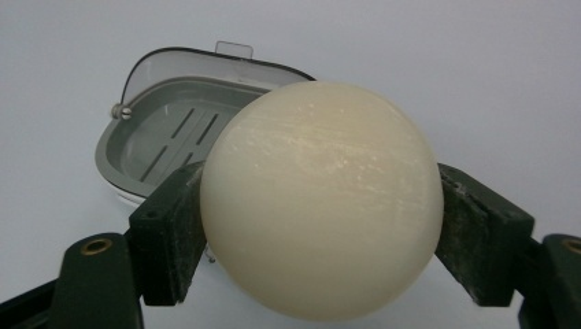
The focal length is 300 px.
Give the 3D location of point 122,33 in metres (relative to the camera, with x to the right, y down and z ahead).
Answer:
(-0.146, -0.114, 0.258)

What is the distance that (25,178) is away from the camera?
21.7cm

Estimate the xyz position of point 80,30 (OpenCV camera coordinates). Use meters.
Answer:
(-0.190, -0.120, 0.267)

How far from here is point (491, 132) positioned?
7.24 inches

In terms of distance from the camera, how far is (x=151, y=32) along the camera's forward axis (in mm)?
254

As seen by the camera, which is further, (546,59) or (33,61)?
(33,61)

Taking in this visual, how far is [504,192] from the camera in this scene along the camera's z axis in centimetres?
17.0

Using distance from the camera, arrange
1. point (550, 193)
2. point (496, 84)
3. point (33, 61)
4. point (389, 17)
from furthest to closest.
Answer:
point (33, 61) → point (389, 17) → point (496, 84) → point (550, 193)

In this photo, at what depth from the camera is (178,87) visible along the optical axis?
185mm

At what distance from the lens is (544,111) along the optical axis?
0.18m

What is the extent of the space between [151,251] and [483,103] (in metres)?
0.21

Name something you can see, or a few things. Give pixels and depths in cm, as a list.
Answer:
- round cream soap bar (319,199): 7.3 cm
- grey soap dish (170,137): 17.4 cm

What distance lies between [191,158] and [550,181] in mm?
204

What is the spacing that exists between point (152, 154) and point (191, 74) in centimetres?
5.3

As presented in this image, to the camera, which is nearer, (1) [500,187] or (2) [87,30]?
(1) [500,187]

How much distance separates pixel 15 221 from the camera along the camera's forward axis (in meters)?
0.20

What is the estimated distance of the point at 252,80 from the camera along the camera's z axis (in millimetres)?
177
